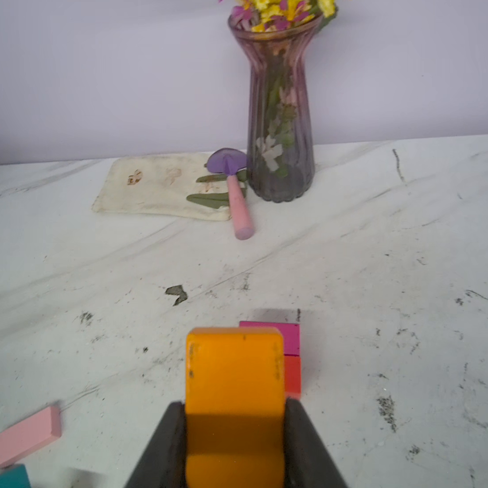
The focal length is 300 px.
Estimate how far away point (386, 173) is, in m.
0.446
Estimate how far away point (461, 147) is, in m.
0.452
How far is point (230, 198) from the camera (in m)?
0.435
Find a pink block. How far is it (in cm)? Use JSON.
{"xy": [34, 431], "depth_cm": 30.2}
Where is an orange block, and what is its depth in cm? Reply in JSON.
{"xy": [235, 357], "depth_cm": 8.9}
